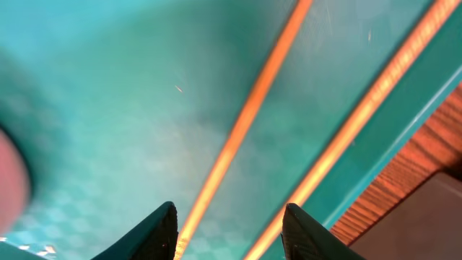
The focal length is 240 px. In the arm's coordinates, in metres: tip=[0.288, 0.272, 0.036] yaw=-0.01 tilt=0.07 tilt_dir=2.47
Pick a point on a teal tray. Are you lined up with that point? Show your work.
Teal tray: at (119, 136)
Where the gripper would land: (233, 160)
Error right in the picture ~ -0.067 m
Error up in the picture ~ 0.012 m
Picture right, in the arm's axes = (cos(yaw), sin(yaw)) = (cos(-0.01), sin(-0.01)) = (1.000, -0.010)
Picture up, in the arm's axes = (-sin(yaw), cos(yaw)) = (0.010, 1.000)
Move = error right * picture right + error up * picture up = -0.067 * (1.000, -0.010) + 0.012 * (0.010, 1.000) = (-0.067, 0.013) m
Target = tip + move = (0.288, 0.272) + (-0.067, 0.013) = (0.221, 0.285) m
Length of the move = sqrt((-0.067)**2 + 0.013**2) = 0.068 m
Lined up (within 0.02 m)? 0.068 >= 0.02, so no
